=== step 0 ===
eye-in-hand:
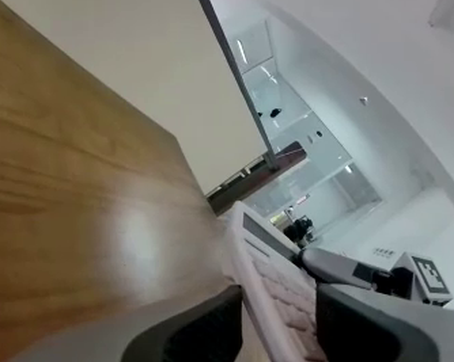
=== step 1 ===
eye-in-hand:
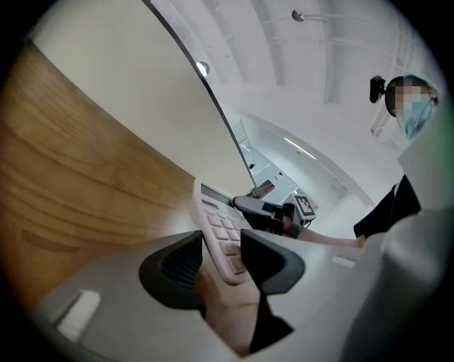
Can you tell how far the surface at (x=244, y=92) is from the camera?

2664 millimeters

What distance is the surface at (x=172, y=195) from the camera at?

245 millimeters

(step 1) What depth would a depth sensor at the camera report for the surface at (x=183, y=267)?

67 millimeters

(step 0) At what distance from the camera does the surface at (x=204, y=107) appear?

622 millimeters

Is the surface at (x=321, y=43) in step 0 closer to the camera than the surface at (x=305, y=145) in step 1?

no

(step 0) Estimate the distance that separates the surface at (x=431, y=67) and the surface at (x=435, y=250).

1791 millimeters

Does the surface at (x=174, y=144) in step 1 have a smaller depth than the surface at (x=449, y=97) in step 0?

yes

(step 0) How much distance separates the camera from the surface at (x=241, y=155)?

981 millimeters

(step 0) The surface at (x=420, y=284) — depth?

130 millimeters

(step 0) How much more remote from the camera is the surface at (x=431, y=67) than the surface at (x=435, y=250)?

249 millimeters

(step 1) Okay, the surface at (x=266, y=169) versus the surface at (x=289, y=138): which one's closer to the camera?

the surface at (x=289, y=138)

